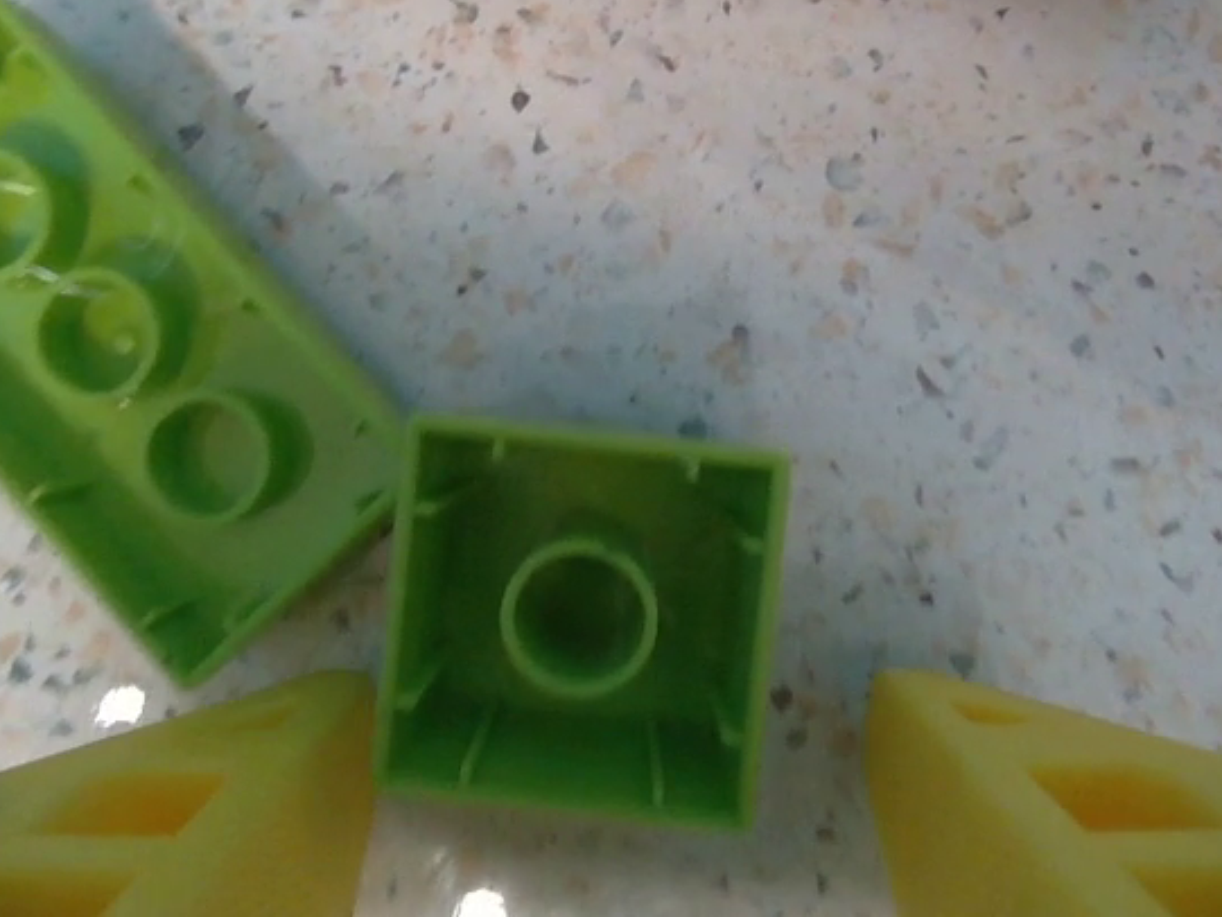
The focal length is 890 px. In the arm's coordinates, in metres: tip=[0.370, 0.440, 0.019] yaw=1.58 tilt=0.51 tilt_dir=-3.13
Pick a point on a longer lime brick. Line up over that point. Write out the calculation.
Longer lime brick: pixel (107, 432)
Going straight down, the gripper lands at: (619, 712)
Offset right in the picture ≈ -0.051 m
Offset up in the picture ≈ 0.029 m
Picture right, in the arm's axes = (cos(yaw), sin(yaw)) = (cos(1.58), sin(1.58)) = (-0.009, 1.000)
Picture up, in the arm's axes = (-sin(yaw), cos(yaw)) = (-1.000, -0.009)
Move = offset right · picture right + offset up · picture up = -0.051 · (-0.009, 1.000) + 0.029 · (-1.000, -0.009) = (-0.029, -0.051) m
New position = tip + move = (0.370, 0.440) + (-0.029, -0.051) = (0.341, 0.389) m
Distance to move = √((-0.029)² + (-0.051)²) = 0.059 m
Lined up before the move (within 0.02 m)? 0.059 ≥ 0.02, so no
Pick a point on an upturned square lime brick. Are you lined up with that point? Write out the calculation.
Upturned square lime brick: pixel (581, 613)
Going straight down, the gripper lands at: (619, 712)
Offset right in the picture ≈ -0.004 m
Offset up in the picture ≈ 0.010 m
Picture right, in the arm's axes = (cos(yaw), sin(yaw)) = (cos(1.58), sin(1.58)) = (-0.009, 1.000)
Picture up, in the arm's axes = (-sin(yaw), cos(yaw)) = (-1.000, -0.009)
Move = offset right · picture right + offset up · picture up = -0.004 · (-0.009, 1.000) + 0.010 · (-1.000, -0.009) = (-0.010, -0.004) m
New position = tip + move = (0.370, 0.440) + (-0.010, -0.004) = (0.360, 0.436) m
Distance to move = √((-0.010)² + (-0.004)²) = 0.011 m
Lined up (within 0.02 m)? 0.011 < 0.02, so yes
